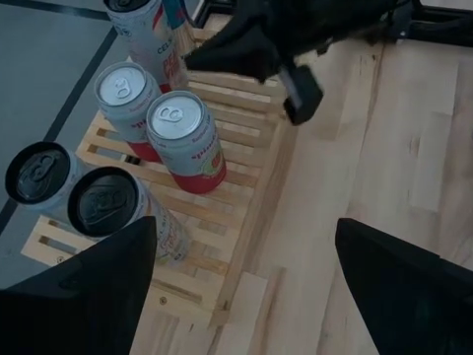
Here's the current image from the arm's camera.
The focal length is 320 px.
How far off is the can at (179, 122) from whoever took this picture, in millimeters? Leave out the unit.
289
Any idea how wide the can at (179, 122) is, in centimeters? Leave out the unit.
5.7
